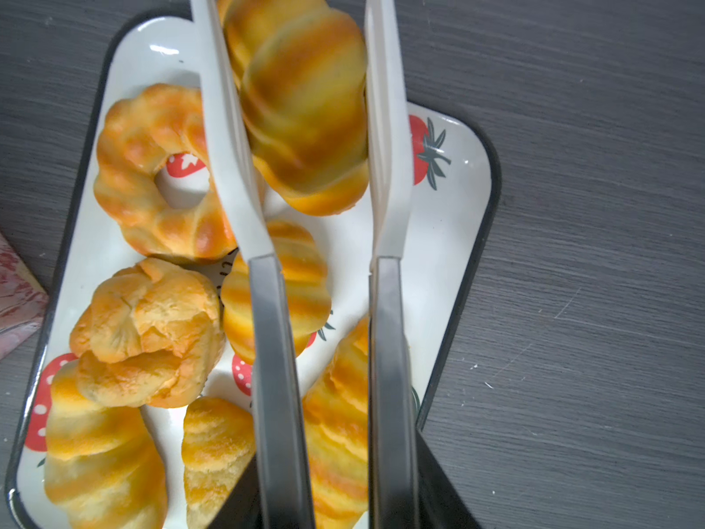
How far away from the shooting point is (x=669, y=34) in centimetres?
21.2

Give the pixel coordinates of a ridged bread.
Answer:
(301, 115)

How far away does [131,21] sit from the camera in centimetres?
18.6

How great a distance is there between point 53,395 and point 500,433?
0.311 metres

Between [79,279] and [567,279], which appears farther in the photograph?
[567,279]

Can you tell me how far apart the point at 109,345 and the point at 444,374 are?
0.216m

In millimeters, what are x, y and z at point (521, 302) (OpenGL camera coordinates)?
(125, -26, -221)

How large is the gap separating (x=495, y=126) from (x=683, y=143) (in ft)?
0.451

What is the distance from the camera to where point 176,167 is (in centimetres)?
20.1

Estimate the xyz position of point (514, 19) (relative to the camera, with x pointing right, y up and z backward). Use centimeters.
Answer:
(11.2, 15.7, -20.7)

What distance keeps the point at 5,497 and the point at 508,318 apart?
1.317 ft

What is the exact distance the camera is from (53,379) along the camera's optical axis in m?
0.187

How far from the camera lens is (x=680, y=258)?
0.223 metres

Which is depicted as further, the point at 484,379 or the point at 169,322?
the point at 484,379

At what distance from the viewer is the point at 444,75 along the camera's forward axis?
20.7 centimetres

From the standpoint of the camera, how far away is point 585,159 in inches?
8.47

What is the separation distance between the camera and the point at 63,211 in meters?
0.203
